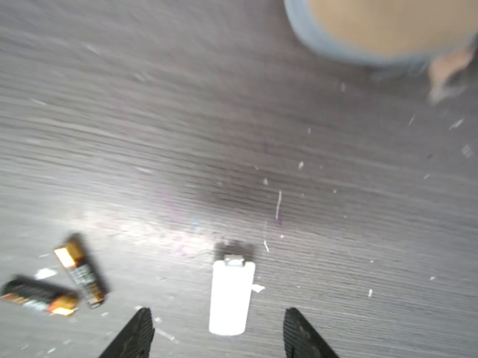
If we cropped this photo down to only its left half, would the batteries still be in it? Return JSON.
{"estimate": "yes"}
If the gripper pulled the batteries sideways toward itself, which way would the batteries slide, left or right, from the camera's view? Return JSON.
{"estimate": "right"}
